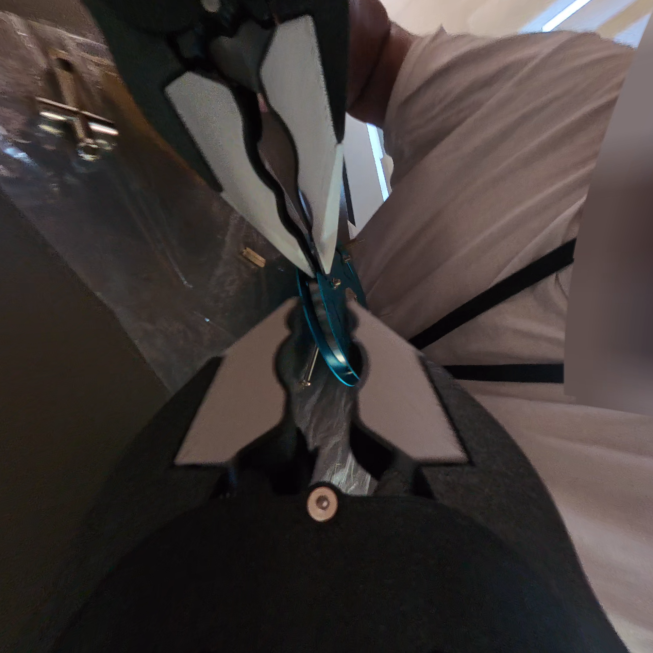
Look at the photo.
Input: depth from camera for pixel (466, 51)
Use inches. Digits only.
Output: 10.1
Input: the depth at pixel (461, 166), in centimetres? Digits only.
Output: 25.8
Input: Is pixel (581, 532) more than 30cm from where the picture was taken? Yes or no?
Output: No
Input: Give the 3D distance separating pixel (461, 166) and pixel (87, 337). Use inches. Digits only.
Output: 12.1
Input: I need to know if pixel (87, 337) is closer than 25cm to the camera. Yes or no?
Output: Yes
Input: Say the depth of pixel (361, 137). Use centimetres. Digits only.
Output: 239.4
